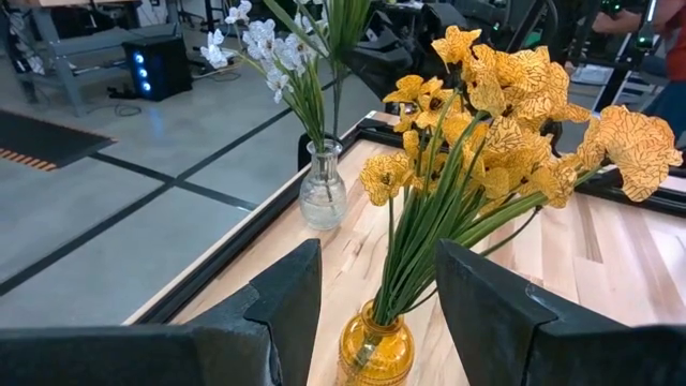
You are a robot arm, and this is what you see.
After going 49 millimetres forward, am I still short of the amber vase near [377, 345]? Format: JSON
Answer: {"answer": true}
